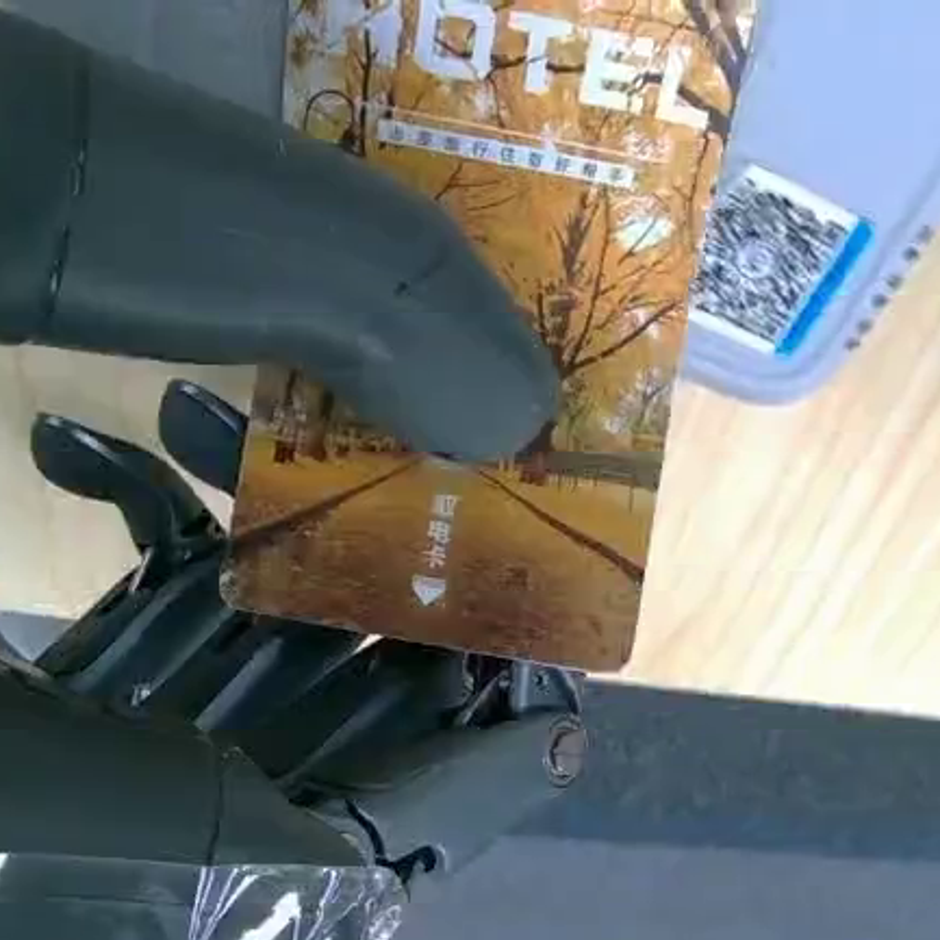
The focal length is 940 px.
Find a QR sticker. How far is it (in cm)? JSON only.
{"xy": [780, 233], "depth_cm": 12.6}
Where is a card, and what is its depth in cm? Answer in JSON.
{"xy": [543, 107], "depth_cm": 11.1}
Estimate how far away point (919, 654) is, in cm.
22.2
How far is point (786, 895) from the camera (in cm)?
175.4
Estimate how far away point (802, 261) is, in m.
0.129
